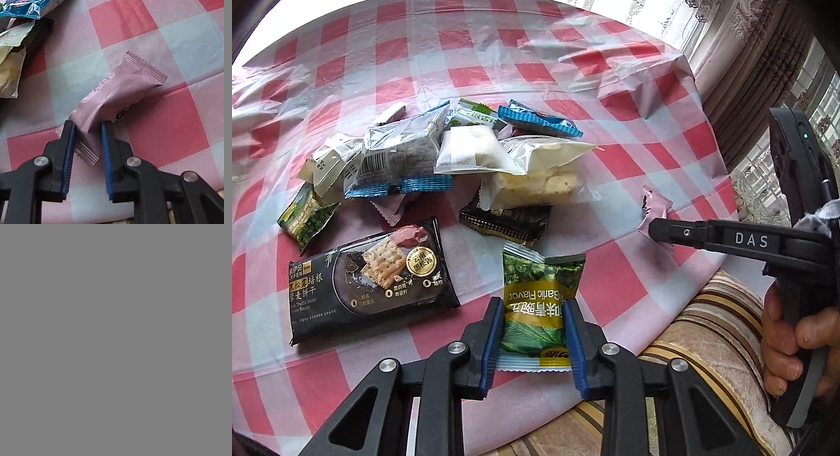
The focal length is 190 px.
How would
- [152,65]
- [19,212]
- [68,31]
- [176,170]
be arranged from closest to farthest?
[19,212] → [176,170] → [152,65] → [68,31]

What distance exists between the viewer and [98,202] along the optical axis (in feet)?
0.437

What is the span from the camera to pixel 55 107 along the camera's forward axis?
16.0 cm

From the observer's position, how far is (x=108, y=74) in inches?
6.14

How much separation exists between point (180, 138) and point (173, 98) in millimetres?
32

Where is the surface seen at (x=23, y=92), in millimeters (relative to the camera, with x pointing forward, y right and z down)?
(170, -88, -18)

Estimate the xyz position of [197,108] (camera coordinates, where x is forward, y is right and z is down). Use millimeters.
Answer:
(135, 67, -1)

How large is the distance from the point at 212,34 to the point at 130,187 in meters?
0.147

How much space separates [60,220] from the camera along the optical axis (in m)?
0.133

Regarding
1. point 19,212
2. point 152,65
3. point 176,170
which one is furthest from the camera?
point 152,65

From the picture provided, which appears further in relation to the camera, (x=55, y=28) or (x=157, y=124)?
(x=55, y=28)

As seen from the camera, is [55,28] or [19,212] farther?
[55,28]

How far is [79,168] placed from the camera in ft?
0.473

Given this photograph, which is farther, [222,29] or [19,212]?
[222,29]

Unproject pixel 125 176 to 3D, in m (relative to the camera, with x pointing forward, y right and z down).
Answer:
(0.083, 0.007, 0.030)

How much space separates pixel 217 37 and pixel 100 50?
0.366ft

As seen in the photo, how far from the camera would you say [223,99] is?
5.18 inches

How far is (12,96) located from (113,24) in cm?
11.6

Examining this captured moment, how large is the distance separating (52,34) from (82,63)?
0.176 feet

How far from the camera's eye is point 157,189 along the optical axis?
70 mm

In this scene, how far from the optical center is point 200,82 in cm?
13.9

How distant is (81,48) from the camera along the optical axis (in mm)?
167

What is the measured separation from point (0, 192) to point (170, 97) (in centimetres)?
12.9
